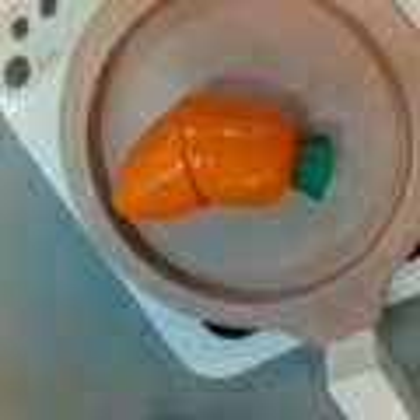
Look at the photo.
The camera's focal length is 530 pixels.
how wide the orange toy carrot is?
32 millimeters

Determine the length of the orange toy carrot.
66 millimeters

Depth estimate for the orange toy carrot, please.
157 millimeters

